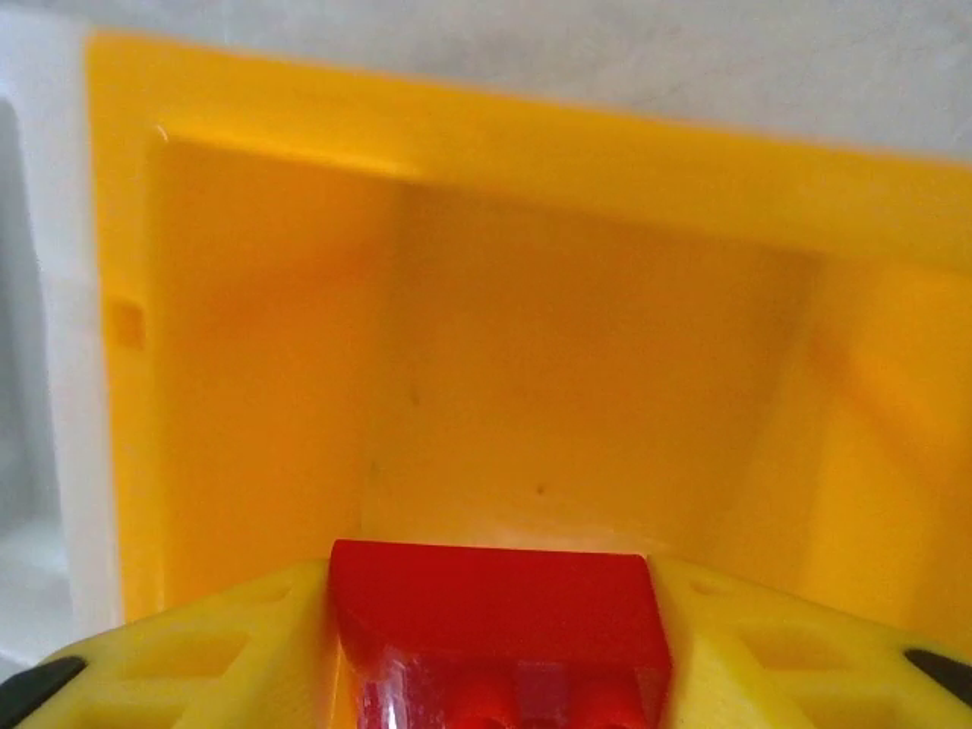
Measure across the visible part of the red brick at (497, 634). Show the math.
Physical size ~ 4.2 cm
Edges: (340, 634), (664, 634)
Apparent size = 664 - 340 = 324 px
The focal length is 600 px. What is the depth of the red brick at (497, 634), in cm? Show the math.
Depth = focal length * physical size / apparent size = 600 * 4.2 / 324 = 7.8 cm
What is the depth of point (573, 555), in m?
0.085
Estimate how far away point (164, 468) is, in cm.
8.6
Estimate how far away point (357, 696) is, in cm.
8.2
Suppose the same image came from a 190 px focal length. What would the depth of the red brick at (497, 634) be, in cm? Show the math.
Depth = focal length * physical size / apparent size = 190 * 4.2 / 324 = 2.5 cm
